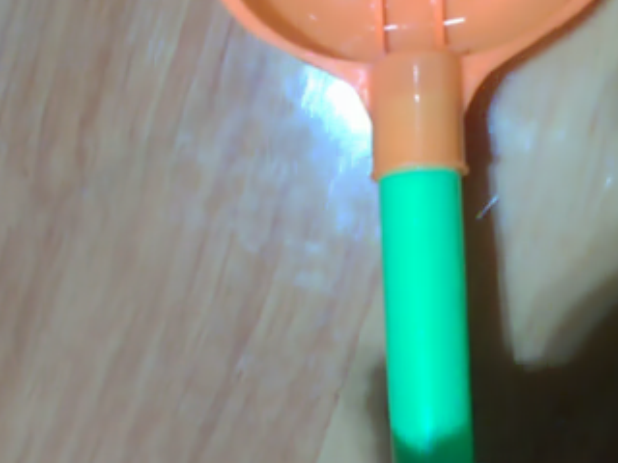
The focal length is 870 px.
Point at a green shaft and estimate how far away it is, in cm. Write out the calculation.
Pixel: (423, 207)
Edge pixels: (387, 364), (468, 361)
Apparent span = √((468 - 387)² + (364 - 361)²) = 81 px
Physical span ≈ 1.7 cm
Depth = focal length × physical span / apparent span = 870 × 1.7 / 81 = 18.3 cm
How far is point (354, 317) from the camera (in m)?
0.259
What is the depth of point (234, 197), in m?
0.260
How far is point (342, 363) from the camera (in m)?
0.262
